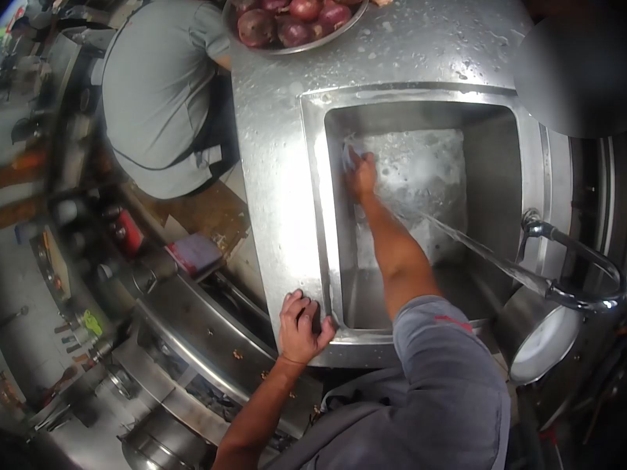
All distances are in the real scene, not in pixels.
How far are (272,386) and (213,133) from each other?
61.3 centimetres

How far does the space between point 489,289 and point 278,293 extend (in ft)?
1.528

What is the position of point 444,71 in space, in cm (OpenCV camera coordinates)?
(21.5, -26.1, 28.0)

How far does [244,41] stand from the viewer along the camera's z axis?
0.254m

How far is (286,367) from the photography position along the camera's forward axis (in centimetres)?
42.4

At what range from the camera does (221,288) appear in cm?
123.1

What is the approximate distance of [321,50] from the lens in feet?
1.025

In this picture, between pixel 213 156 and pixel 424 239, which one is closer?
pixel 213 156

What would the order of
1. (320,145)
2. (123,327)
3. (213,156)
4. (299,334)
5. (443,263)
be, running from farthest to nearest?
(123,327), (443,263), (213,156), (299,334), (320,145)

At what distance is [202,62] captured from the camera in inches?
17.97

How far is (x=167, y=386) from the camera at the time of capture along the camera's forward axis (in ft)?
2.996

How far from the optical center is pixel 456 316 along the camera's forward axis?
24.7 centimetres

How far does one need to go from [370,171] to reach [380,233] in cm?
19.3

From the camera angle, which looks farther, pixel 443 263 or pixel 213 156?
pixel 443 263

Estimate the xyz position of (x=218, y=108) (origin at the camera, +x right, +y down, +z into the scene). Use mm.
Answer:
(-253, -345, 554)

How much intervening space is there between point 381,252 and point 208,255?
123.2 centimetres

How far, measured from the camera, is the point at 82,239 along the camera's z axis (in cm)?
122.2

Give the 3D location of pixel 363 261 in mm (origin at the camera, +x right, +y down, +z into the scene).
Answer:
(154, 80, 733)

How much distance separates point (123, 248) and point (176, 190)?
4.405 feet

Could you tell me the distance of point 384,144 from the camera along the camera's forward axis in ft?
2.022

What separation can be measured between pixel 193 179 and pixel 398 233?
510mm

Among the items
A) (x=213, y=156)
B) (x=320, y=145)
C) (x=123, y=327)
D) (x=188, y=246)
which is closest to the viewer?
(x=320, y=145)

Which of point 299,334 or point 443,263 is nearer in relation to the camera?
point 299,334
